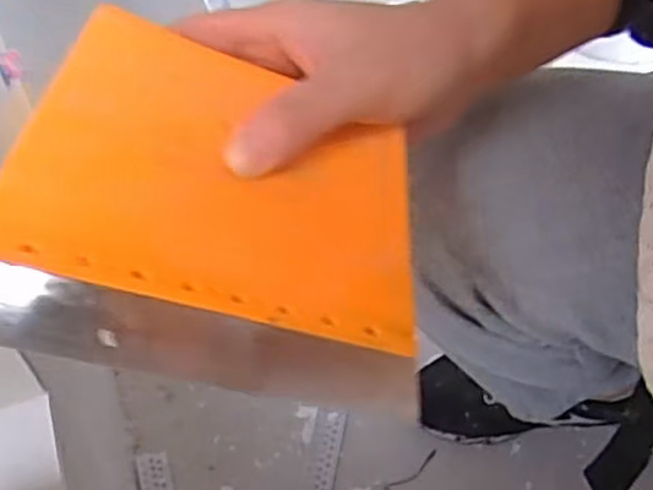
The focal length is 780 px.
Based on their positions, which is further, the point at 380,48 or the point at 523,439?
the point at 523,439

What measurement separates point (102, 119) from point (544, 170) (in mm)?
226

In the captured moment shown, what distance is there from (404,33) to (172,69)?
0.293ft

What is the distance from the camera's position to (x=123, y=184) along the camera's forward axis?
0.266m

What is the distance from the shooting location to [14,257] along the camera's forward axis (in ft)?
0.818

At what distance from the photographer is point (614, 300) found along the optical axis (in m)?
0.421

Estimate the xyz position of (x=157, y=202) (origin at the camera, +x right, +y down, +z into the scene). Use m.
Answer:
(-0.059, -0.015, 0.270)

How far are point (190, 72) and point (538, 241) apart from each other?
0.660 feet

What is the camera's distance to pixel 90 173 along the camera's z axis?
0.856ft

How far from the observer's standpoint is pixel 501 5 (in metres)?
0.315

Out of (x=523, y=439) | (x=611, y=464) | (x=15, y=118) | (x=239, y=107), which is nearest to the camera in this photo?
(x=239, y=107)

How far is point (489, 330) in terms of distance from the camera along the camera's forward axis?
1.379 feet

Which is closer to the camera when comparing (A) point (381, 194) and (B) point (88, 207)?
(B) point (88, 207)

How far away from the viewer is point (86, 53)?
267 mm

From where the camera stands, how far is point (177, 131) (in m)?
0.276

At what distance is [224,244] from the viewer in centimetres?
27.8

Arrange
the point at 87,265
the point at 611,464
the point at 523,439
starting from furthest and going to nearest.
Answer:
the point at 523,439, the point at 611,464, the point at 87,265

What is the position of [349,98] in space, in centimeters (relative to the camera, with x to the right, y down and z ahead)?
(0.8, -5.3, 28.1)

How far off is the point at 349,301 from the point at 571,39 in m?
0.171

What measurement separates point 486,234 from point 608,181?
7.3cm

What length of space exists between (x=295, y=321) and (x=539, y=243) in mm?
165

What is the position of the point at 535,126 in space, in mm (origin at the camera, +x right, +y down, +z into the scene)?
(105, -60, 393)

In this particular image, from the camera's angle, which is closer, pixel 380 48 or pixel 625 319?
pixel 380 48
